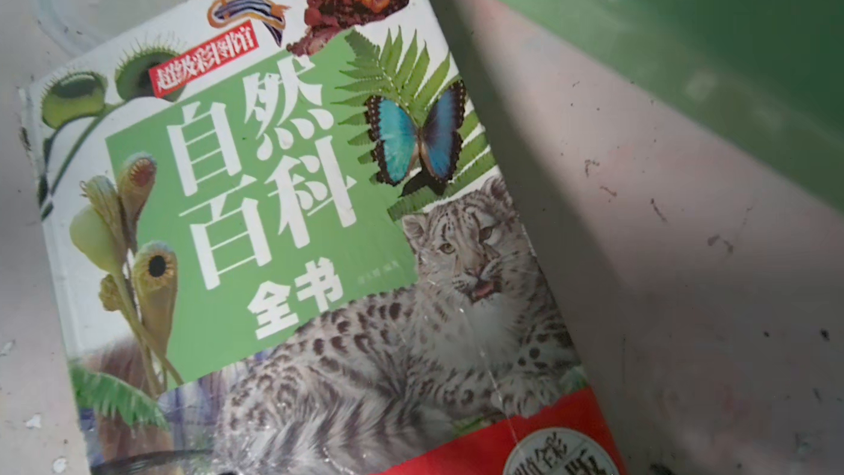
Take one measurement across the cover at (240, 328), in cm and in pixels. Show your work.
True size ~ 17.8 cm
Opposite edges: (75, 397), (517, 215)
Size in pixels = sqrt((517 - 75)**2 + (397 - 215)**2) = 478 px
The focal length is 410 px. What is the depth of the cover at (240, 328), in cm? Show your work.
Distance from the camera = focal length * true size / size in pixels = 410 * 17.8 / 478 = 15.3 cm
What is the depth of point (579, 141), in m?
0.170
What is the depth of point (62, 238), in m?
0.164
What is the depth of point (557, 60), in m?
0.176
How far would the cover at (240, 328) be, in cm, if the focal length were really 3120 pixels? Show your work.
Distance from the camera = focal length * true size / size in pixels = 3120 * 17.8 / 478 = 116.2 cm
